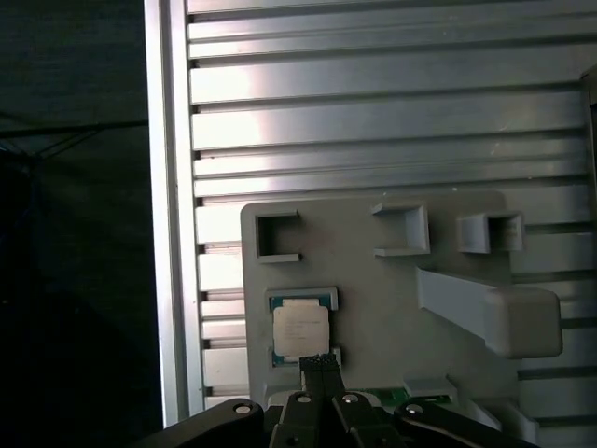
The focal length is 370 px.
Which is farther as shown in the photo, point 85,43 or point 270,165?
point 85,43

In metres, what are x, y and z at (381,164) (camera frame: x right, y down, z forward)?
(0.072, -0.053, 0.311)

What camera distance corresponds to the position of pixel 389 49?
1.029ft

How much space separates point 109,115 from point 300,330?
46.27 inches

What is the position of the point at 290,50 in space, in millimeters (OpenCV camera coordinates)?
(-5, -152, 316)

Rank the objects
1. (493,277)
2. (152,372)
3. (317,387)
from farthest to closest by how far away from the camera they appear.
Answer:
1. (152,372)
2. (493,277)
3. (317,387)

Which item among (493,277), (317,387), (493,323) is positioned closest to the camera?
(317,387)

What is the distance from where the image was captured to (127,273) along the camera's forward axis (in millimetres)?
1162

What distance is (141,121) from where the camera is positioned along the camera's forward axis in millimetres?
1178

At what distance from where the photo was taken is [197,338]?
0.310 meters

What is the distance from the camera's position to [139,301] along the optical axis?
3.799 ft

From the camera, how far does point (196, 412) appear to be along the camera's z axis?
30.8 centimetres

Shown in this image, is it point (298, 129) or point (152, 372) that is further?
point (152, 372)

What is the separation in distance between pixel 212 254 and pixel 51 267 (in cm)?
111.5

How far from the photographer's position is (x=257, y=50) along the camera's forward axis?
0.317m

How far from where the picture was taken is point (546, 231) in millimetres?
307

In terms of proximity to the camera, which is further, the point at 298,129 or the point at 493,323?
the point at 298,129

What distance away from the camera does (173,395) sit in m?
0.309

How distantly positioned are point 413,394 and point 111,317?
111.9 centimetres

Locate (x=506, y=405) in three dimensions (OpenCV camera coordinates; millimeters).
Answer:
(166, 141, 290)

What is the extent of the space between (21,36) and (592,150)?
5.166 ft

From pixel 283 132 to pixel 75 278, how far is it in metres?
1.124

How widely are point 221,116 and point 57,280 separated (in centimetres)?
113.1
